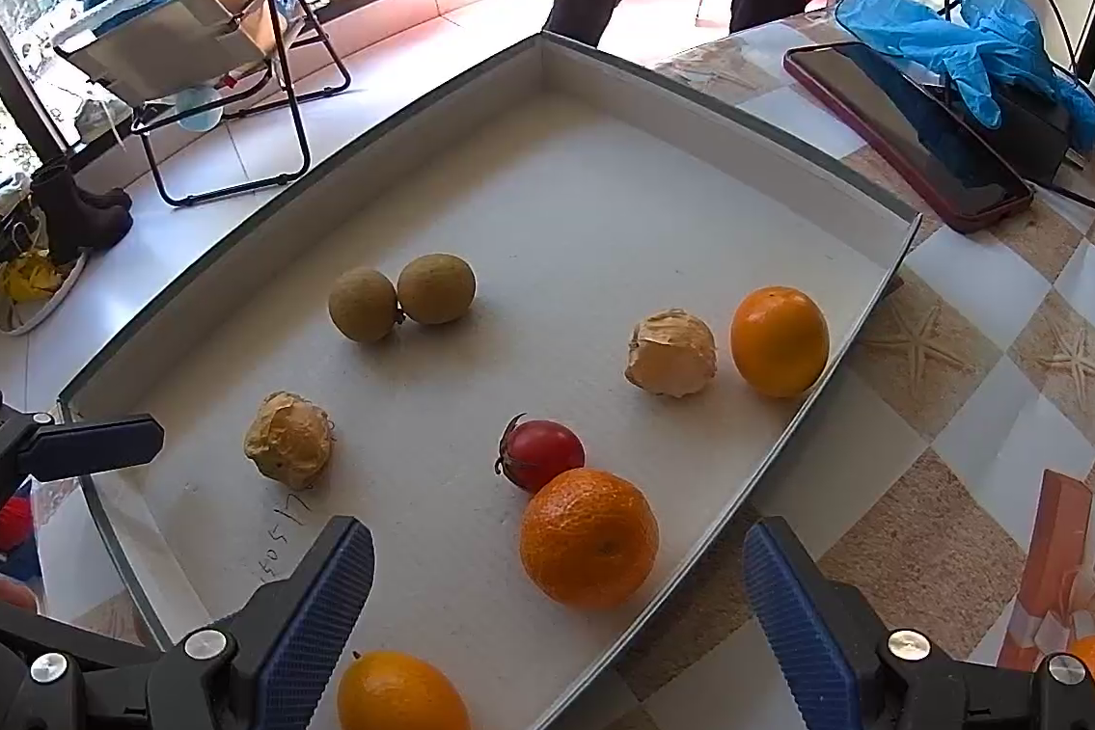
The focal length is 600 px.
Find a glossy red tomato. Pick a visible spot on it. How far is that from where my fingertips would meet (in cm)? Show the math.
Where the fingertips would meet: at (561, 530), depth: about 12.9 cm
Glossy red tomato: at (542, 453), depth: about 17.0 cm
Ahead = object depth - fingertip depth = 17.0 - 12.9 = 4.1 cm
Right of the fingertips: about -0.5 cm
Down from the fingertips: about -1.2 cm
Distance = sqrt(ahead^2 + right^2 + down^2) = sqrt(4.1^2 + (-0.5)^2 + (-1.2)^2) = 4.3 cm
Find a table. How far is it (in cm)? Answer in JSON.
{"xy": [986, 362], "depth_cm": 19.8}
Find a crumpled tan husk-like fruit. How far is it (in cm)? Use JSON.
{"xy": [288, 439], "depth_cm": 17.4}
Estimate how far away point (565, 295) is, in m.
0.225
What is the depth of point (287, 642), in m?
0.074
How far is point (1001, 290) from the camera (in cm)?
21.5
